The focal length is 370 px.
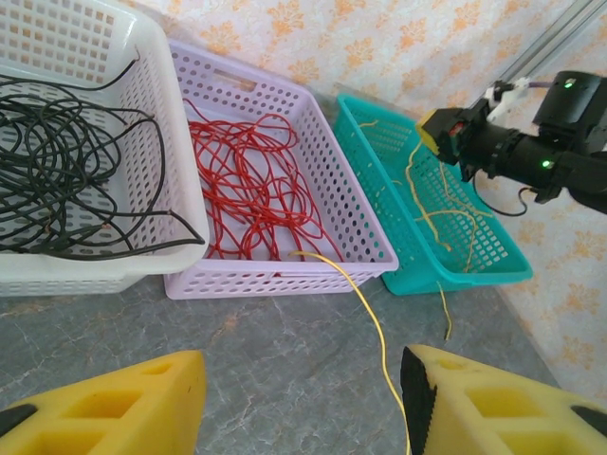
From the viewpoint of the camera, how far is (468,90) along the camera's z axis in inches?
29.75

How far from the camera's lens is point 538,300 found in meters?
0.699

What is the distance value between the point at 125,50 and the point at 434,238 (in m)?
0.552

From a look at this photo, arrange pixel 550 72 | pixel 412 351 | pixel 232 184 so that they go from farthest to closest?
pixel 550 72 > pixel 232 184 > pixel 412 351

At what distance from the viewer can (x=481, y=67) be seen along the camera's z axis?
713mm

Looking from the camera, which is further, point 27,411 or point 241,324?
point 241,324

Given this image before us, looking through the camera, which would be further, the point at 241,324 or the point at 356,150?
the point at 356,150

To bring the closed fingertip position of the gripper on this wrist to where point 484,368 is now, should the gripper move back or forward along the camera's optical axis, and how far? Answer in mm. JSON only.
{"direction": "back", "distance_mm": 17}

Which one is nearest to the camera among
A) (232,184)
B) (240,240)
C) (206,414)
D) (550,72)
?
(206,414)

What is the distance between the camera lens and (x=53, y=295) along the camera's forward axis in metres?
0.284

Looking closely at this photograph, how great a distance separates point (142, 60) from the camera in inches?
16.61

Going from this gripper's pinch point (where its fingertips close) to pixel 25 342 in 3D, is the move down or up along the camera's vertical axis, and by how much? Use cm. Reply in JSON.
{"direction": "down", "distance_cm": 4.8}

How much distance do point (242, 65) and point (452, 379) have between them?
1.752ft

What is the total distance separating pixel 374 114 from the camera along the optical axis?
2.135 ft

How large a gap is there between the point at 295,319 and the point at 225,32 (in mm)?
389

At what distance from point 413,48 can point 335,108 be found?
0.535 ft

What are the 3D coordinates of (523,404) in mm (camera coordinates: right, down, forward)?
(41, 32, 67)

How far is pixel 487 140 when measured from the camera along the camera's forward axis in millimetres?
456

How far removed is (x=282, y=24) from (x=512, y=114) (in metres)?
0.518

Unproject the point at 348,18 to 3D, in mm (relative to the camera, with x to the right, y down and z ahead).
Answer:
(73, -309, 545)

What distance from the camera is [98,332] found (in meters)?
0.297

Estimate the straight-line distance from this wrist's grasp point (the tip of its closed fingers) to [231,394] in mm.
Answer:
262

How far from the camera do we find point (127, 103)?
42.7cm

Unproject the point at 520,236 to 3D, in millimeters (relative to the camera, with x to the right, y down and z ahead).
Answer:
(438, 16, 733)

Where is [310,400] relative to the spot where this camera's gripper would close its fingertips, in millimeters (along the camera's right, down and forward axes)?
(10, 132, 266)

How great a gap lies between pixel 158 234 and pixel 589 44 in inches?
31.20

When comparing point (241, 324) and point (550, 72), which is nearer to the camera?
point (241, 324)
